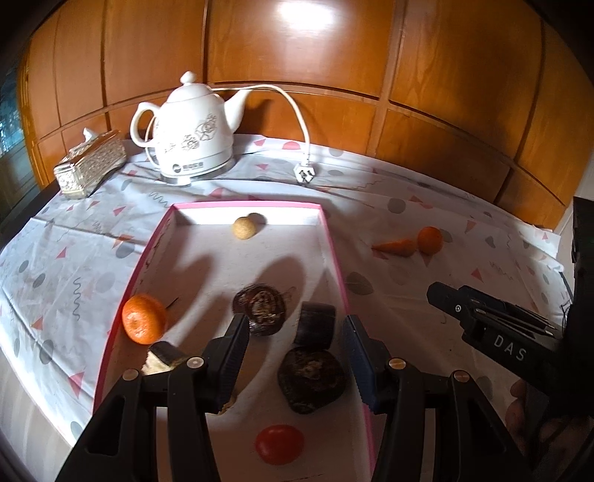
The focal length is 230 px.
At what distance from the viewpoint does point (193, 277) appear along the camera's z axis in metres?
0.210

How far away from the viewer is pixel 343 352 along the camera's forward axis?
0.171m

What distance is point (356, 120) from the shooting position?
0.395 meters

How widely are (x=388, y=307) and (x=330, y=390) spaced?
112mm

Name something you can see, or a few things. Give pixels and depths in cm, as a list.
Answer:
- dark skin (163,358): 12.2 cm
- plug (304,172): 36.1 cm
- shallow pink-rimmed tray (332,260): 21.2 cm

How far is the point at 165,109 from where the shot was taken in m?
0.271

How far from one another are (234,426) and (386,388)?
118 millimetres

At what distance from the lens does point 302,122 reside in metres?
0.315

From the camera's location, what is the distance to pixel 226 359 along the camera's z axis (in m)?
0.078

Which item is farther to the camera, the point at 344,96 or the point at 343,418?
the point at 344,96

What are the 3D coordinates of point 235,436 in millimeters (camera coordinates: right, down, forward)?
(-41, 124, 118)

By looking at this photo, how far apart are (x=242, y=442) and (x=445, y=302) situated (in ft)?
0.579

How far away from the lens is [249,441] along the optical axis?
117 millimetres

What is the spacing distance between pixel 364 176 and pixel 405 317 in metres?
0.300

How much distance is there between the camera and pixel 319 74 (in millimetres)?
337

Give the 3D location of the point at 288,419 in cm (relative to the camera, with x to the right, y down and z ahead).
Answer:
(-0.5, 11.5, 13.1)

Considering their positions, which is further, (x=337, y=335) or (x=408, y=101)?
(x=408, y=101)

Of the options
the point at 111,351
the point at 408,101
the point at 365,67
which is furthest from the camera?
the point at 408,101
